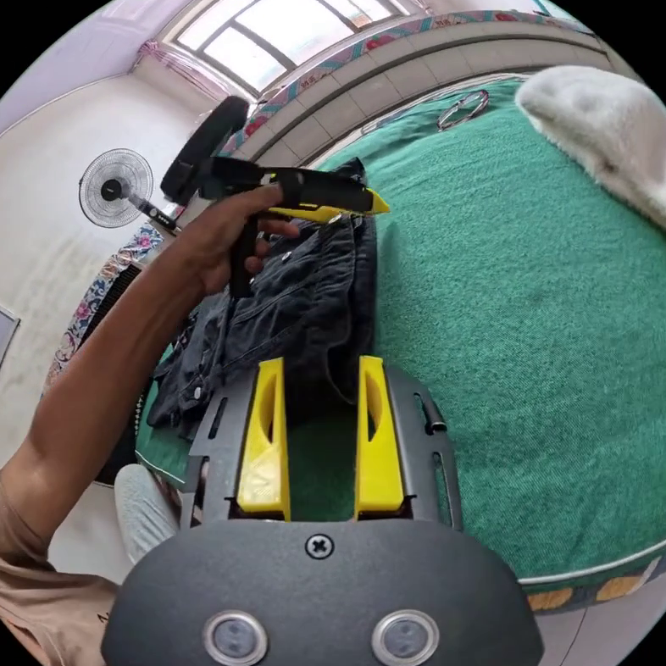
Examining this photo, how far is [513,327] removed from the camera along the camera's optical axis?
111mm

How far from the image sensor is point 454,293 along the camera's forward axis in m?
0.15

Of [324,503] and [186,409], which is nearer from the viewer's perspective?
[324,503]

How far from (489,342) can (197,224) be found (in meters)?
0.21

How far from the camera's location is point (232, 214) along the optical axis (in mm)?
156

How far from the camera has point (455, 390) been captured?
0.12m

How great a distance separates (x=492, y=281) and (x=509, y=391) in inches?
2.83

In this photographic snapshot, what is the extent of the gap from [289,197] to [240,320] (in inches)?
7.64

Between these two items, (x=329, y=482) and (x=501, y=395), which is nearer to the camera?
(x=501, y=395)

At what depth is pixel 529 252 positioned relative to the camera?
0.403ft

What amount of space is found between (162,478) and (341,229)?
18.31 inches

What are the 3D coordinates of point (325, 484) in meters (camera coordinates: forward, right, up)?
(0.135, -0.004, -0.098)

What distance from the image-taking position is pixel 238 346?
28.7 cm

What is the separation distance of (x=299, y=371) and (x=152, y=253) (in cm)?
163.9

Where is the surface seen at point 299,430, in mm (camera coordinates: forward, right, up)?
(171, -26, -74)

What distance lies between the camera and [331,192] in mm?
179

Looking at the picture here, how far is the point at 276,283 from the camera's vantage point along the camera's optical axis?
28.2 cm

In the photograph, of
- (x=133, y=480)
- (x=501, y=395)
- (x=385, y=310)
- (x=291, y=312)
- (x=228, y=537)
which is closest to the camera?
(x=228, y=537)

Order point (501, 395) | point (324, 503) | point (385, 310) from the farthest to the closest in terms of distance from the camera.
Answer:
1. point (385, 310)
2. point (324, 503)
3. point (501, 395)

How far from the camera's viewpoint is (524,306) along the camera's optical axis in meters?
0.11

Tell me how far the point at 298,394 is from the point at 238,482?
0.379ft

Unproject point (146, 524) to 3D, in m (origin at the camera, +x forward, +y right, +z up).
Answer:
(0.270, -0.365, -0.354)
